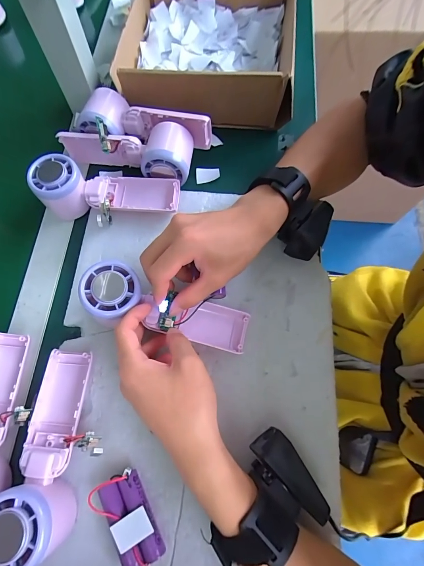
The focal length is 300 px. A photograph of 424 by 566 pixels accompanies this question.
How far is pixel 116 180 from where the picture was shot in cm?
35.1

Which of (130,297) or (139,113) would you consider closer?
(130,297)

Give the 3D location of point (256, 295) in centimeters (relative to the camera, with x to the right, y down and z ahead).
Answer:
(4.7, 1.4, 32.4)

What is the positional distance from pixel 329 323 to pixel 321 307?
0.019 meters

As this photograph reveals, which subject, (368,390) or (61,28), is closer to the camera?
(61,28)

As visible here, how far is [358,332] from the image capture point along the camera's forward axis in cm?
43.0

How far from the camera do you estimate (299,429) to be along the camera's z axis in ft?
0.916

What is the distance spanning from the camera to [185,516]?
249 millimetres

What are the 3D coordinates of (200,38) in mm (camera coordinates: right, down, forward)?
(-18, -356, 442)

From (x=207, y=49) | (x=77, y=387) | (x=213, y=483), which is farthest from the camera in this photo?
(x=207, y=49)

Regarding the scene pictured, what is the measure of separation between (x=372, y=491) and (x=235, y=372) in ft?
0.849

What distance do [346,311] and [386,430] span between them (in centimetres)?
15.4

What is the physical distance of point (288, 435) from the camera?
27.7cm

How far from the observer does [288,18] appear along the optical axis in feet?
1.439

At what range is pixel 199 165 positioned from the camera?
38.1 centimetres

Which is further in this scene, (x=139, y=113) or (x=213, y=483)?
(x=139, y=113)

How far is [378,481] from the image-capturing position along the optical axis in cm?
37.8

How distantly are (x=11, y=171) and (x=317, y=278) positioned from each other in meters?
0.728

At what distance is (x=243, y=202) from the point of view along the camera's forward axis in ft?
0.942

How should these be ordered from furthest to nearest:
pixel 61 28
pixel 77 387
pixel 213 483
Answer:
pixel 61 28 → pixel 77 387 → pixel 213 483

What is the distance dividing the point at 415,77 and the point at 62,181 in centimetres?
35.4

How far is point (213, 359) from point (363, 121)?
0.302m

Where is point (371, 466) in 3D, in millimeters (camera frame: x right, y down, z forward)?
(203, 235, 388)
